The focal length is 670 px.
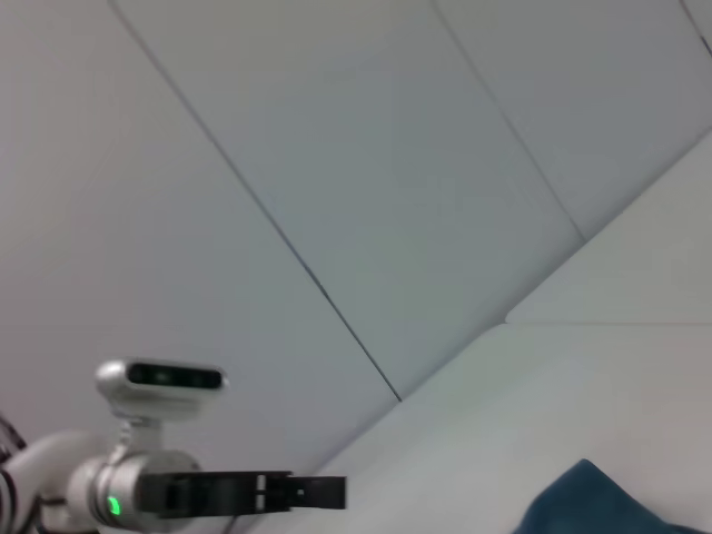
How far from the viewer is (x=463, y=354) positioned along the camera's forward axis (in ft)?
3.188

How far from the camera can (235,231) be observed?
902mm

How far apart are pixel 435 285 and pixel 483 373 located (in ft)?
0.573

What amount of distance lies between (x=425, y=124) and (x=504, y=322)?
12.55 inches

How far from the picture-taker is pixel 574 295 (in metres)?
0.894

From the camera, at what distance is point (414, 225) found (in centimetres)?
98.3

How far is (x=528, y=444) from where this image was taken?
640mm

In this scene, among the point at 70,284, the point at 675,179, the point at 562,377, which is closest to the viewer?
the point at 562,377

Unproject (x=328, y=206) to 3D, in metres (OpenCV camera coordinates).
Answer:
(-0.047, -0.090, 0.945)

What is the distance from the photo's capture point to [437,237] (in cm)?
99.3

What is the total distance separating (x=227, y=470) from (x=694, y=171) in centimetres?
79.6

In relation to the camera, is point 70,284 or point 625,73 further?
point 625,73

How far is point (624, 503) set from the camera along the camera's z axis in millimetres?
469

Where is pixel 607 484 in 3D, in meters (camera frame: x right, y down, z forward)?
(0.178, 0.155, 0.493)

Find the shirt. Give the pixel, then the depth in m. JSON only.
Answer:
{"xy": [612, 501], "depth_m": 0.478}

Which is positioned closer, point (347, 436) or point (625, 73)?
point (347, 436)

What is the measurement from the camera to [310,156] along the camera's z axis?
3.086 ft

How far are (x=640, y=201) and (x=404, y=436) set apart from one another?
1.750 ft
